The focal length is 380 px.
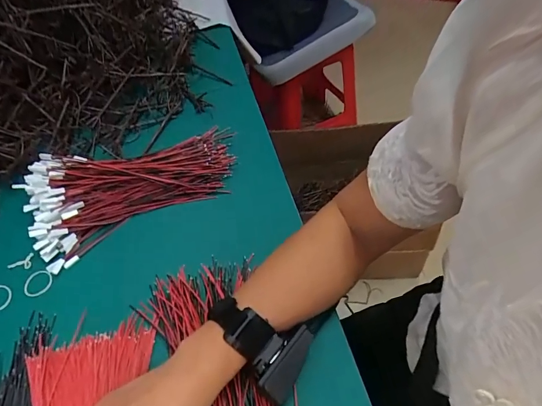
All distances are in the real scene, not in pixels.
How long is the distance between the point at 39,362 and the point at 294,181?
3.174 ft

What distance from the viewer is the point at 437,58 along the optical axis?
24.2 centimetres

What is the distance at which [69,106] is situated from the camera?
1.897 feet

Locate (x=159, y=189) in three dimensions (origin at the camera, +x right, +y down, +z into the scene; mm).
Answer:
(-149, -17, 500)

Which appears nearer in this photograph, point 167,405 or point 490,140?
point 490,140

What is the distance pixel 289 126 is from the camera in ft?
5.715

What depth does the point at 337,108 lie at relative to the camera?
6.331 feet

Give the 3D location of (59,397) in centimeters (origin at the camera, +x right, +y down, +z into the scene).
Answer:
(-20.1, 18.5, 34.9)

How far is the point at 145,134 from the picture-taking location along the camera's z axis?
60.8 centimetres

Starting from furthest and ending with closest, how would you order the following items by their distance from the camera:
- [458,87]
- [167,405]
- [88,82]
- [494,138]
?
1. [88,82]
2. [167,405]
3. [458,87]
4. [494,138]

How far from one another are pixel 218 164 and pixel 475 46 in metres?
0.344

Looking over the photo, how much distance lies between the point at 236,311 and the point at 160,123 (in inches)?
15.39

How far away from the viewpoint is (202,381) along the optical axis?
0.998ft

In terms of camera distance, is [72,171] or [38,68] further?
[38,68]

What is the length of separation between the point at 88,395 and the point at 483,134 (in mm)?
397

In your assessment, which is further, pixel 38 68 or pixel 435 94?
pixel 38 68

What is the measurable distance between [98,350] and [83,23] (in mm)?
470

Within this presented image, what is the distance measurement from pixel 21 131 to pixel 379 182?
1.712 ft

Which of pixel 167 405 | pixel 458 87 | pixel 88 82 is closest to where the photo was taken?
pixel 458 87

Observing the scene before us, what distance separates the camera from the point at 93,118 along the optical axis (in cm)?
59.5

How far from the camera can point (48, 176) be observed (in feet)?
1.540

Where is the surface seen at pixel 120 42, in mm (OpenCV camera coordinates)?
(-238, -254, 588)

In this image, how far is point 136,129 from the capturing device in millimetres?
600
